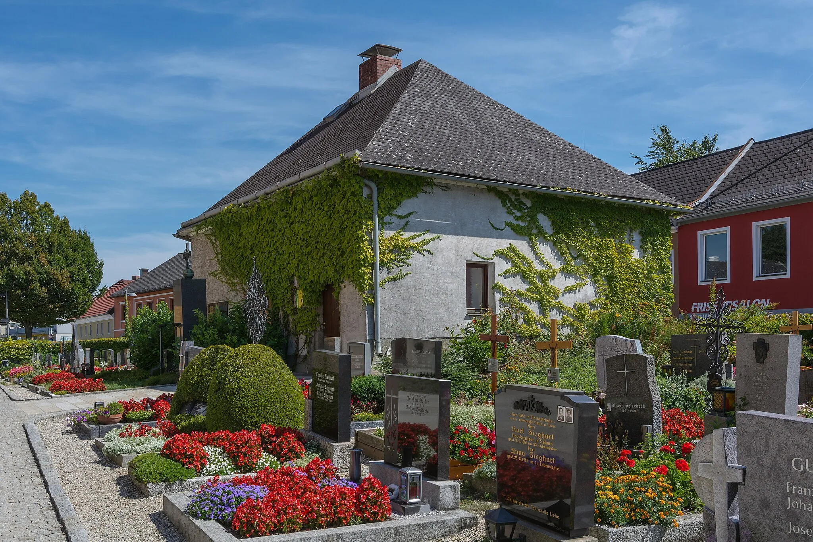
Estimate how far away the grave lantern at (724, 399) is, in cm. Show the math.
Opposite edges: (723, 386), (723, 416)
Physical size ~ 35.6 cm
Apparent size = 416 - 386 = 30 px
Focal length ~ 670 px
Distance = focal length * physical size / apparent size = 670 * 35.6 / 30 = 795.1 cm
